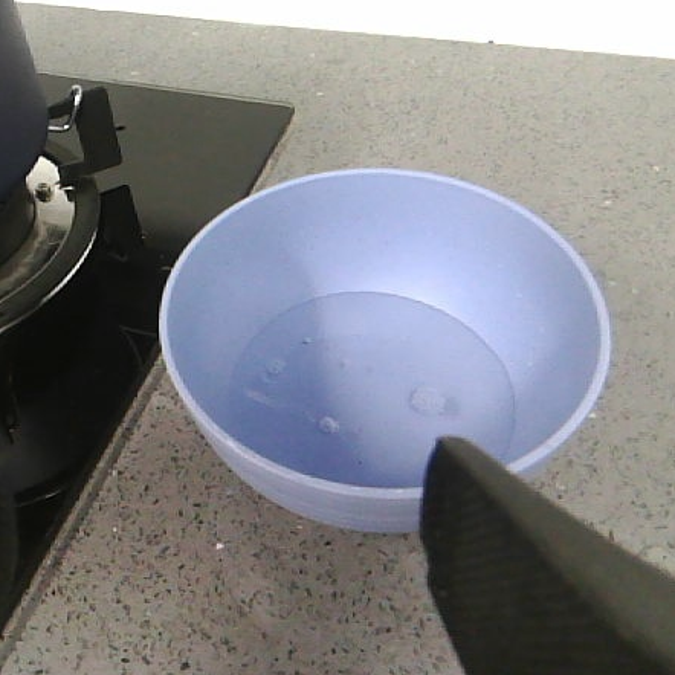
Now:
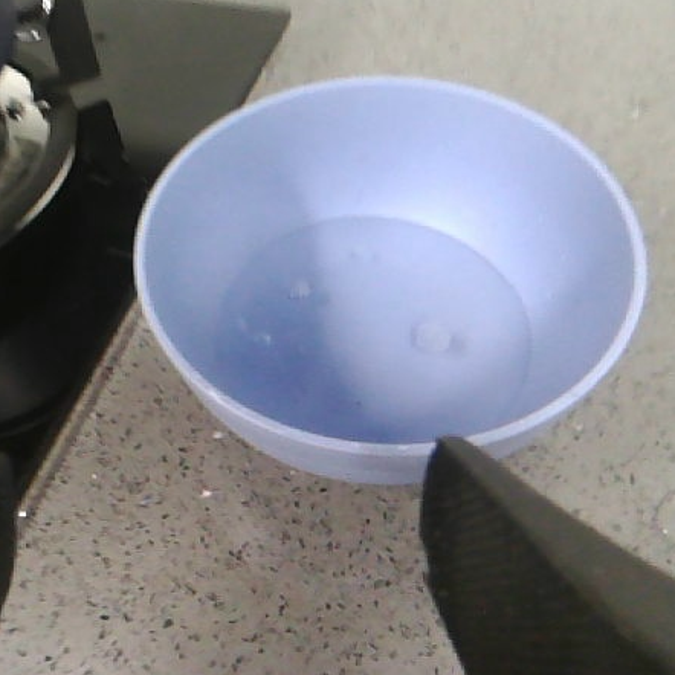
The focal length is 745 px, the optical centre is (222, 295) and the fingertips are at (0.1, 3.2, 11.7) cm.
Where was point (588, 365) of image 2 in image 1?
[562, 422]
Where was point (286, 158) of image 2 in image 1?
[292, 238]
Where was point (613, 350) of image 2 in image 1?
[582, 408]
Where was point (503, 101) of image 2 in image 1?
[484, 191]
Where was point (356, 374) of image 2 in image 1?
[359, 434]
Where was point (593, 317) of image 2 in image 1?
[567, 381]
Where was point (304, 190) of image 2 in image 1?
[309, 267]
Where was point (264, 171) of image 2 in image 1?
[273, 250]
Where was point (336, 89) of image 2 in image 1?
[336, 178]
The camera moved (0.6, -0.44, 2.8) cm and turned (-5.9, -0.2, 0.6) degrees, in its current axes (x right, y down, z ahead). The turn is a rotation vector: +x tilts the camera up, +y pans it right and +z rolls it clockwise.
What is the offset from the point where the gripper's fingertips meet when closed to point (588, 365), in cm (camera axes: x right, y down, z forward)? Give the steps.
Same point in image 1: (562, 422)
Lens distortion: small
Without the rotation = (562, 422) rotated by (5.9, 0.2, -0.6) degrees = (562, 341)
Disparity in x = 562 - 588 = -26 px
Pixels from centre = 562 - 222 = 340 px
Depth = (focal length · move right - pixels from centre · move ahead) / disparity = (745 · 0.6 - 340 · 2.8) / (-26) = (447 - 952) / (-26) = -505 / (-26) = 19.4 cm
Right of the camera = (x - centre x) · depth / focal length = (588 - 222) · 19.4 / 745 = 9.5 cm
Down from the camera = (y - centre y) · depth / focal length = (365 - 295) · 19.4 / 745 = 1.8 cm
From the fingertips = (right, down, depth) - fingertips = (9.5, 1.8, 19.4) - (0.1, 3.2, 11.7) = (9.4, -1.4, 7.7) cm
Between the fingers? no
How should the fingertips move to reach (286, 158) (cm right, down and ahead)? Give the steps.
Same point in image 1: (292, 238)
Lens distortion: small
Without the rotation = (292, 238) rotated by (5.9, 0.2, -0.6) degrees = (295, 159)
Disparity in x = 295 - 286 = 9 px, too small to triangulate
Depth by eye ≈ 28.5 cm
Right of the camera = (x - centre x) · depth / focal length = (286 - 222) · 28.5 / 745 = 2.4 cm
Down from the camera = (y - centre y) · depth / focal length = (158 - 295) · 28.5 / 745 = -5.2 cm
From the fingertips = (right, down, depth) - fingertips = (2.4, -5.2, 28.5) - (0.1, 3.2, 11.7) = (2.3, -8.4, 16.8) cm
Between the fingers? no
